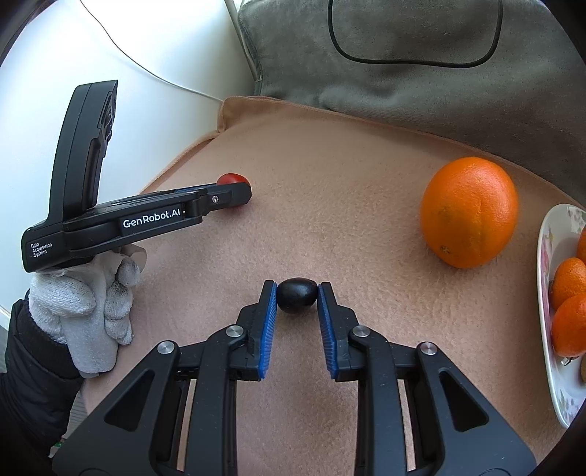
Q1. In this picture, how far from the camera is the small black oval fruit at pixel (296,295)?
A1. 11.5 cm

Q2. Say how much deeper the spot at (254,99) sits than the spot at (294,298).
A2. 17.4 cm

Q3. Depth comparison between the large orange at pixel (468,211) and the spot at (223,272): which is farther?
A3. the spot at (223,272)

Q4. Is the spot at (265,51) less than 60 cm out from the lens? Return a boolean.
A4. true

